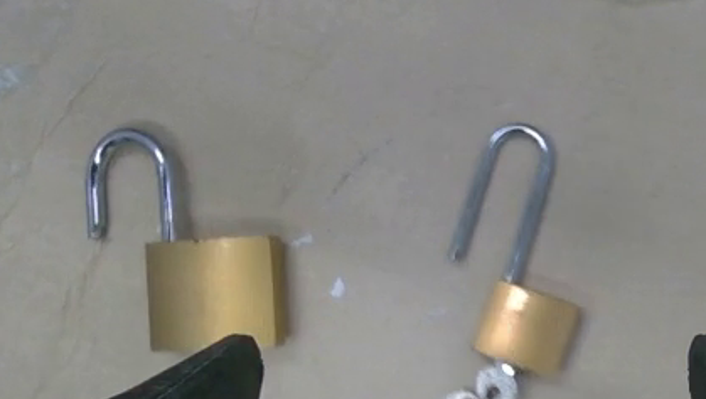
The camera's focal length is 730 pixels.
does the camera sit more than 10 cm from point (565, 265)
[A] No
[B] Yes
[B] Yes
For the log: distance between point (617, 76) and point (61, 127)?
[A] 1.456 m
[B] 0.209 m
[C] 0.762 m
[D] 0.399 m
[B] 0.209 m
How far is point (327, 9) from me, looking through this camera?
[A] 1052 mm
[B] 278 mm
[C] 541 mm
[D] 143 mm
[B] 278 mm
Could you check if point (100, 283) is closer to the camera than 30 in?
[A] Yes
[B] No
[A] Yes
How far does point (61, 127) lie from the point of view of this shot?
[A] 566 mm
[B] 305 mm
[B] 305 mm
